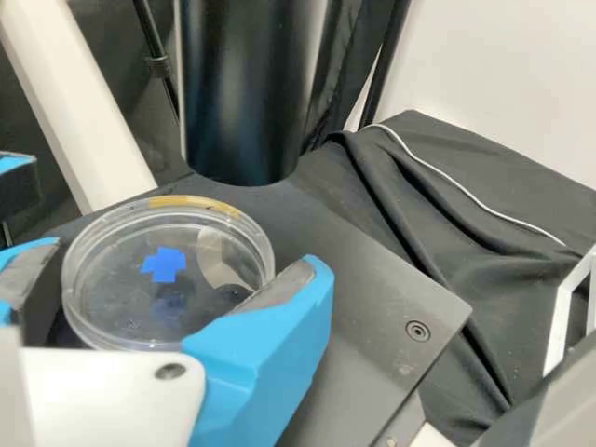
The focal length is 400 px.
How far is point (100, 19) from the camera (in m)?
0.728
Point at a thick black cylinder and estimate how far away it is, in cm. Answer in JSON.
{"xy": [247, 55], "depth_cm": 12.1}
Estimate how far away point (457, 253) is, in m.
0.556
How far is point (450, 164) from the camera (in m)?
0.755
